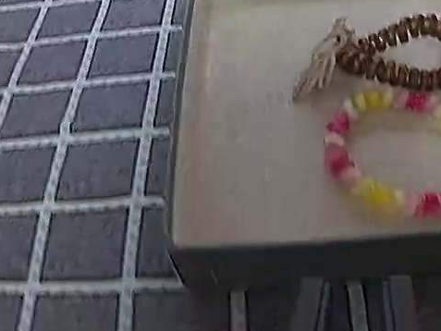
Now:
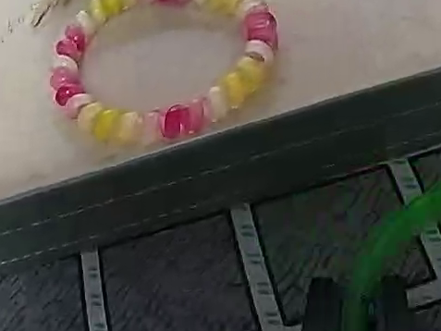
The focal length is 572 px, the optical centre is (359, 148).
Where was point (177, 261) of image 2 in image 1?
[424, 298]
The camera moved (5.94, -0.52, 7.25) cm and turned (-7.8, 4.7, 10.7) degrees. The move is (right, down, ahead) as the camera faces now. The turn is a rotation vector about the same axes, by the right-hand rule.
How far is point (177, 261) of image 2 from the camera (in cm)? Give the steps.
In image 1: (424, 298)
Lens distortion: too large to triangulate
Depth by eye ≈ 13.5 cm
